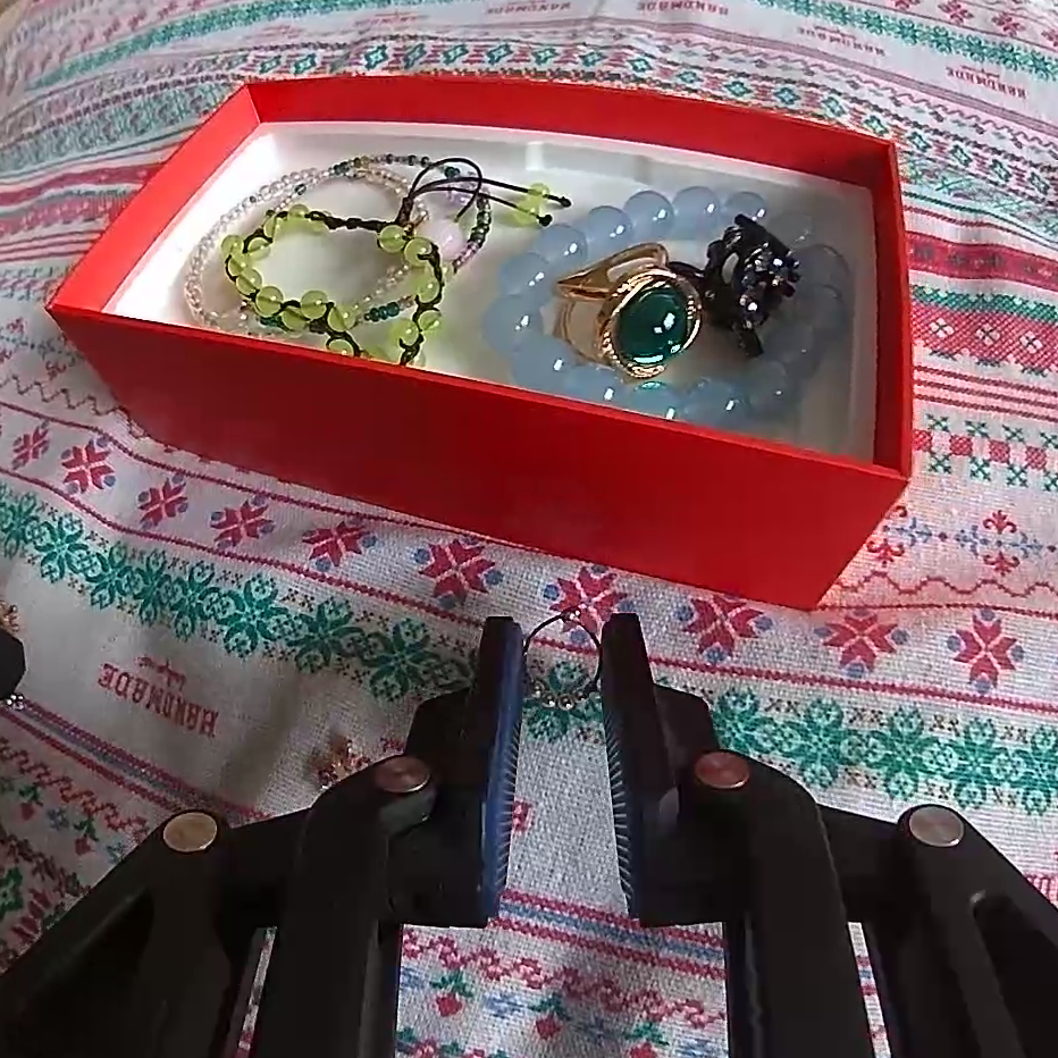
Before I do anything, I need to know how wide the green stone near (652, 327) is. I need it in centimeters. It measures about 1.5 cm.
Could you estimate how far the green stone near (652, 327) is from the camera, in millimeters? Somewhere near 126 mm.
